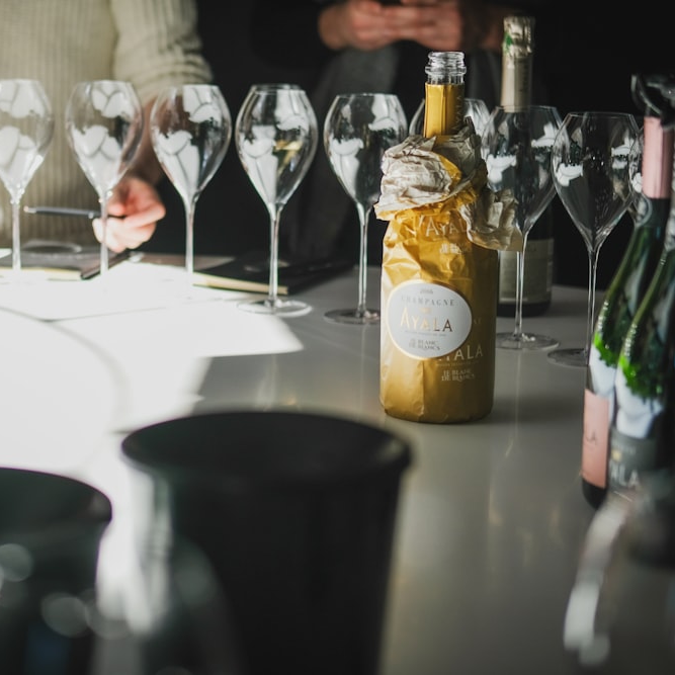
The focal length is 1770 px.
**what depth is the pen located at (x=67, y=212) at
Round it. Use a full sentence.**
The pen located at (x=67, y=212) appears at a camera distance of 2.2 metres.

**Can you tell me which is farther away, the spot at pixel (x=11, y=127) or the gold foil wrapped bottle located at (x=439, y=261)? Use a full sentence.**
Given the spot at pixel (x=11, y=127) and the gold foil wrapped bottle located at (x=439, y=261), the farther one from the lens is the spot at pixel (x=11, y=127).

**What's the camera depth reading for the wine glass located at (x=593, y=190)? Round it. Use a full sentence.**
The wine glass located at (x=593, y=190) appears at a camera distance of 1.6 metres.

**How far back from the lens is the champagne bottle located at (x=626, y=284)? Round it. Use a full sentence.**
From the viewpoint of this photo, the champagne bottle located at (x=626, y=284) is 1.4 metres away.

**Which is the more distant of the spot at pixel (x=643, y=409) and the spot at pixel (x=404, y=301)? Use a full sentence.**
Between the spot at pixel (x=404, y=301) and the spot at pixel (x=643, y=409), the one that lies farther from the camera is the spot at pixel (x=404, y=301).

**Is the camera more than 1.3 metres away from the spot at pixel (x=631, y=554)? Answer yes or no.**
No

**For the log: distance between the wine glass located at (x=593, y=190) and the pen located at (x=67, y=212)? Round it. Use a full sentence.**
Taking depth into account, the wine glass located at (x=593, y=190) and the pen located at (x=67, y=212) are 0.8 metres apart.

